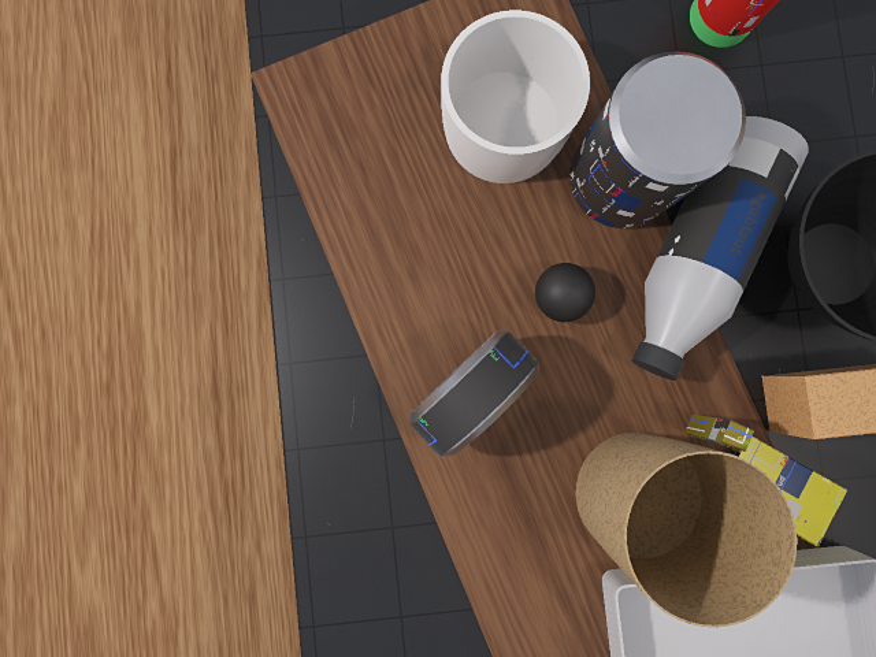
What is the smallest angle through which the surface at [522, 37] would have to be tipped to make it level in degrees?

89

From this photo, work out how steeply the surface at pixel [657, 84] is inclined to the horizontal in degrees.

0

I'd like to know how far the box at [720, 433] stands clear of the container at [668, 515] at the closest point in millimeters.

11

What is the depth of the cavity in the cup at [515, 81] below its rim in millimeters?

65

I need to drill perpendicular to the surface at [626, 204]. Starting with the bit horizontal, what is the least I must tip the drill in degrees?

0

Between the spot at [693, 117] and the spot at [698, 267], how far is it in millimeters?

93

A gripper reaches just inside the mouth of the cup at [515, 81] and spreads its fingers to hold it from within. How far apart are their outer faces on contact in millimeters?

82

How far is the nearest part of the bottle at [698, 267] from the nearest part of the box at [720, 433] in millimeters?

32

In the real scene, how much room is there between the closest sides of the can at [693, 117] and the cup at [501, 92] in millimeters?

9

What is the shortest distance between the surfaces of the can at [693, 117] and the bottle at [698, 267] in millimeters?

4

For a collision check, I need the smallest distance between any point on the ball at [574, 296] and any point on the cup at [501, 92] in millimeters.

65

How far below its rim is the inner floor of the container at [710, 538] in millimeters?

108

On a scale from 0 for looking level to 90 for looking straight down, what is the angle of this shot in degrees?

86

